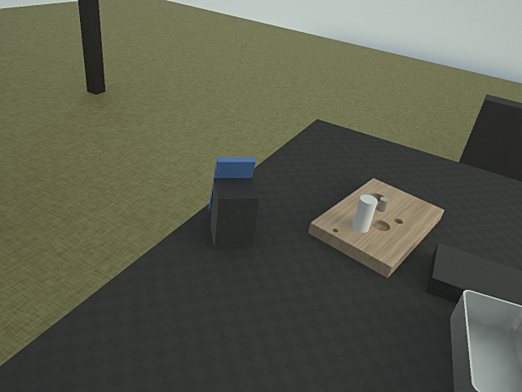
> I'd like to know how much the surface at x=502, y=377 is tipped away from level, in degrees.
0°
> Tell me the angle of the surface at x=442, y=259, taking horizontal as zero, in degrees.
0°
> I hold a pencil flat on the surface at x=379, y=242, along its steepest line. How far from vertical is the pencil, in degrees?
90°
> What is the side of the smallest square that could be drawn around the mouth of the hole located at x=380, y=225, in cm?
3 centimeters
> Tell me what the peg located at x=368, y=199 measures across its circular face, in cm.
2 centimeters
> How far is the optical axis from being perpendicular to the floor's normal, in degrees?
32°
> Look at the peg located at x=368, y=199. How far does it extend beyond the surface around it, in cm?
5 centimeters
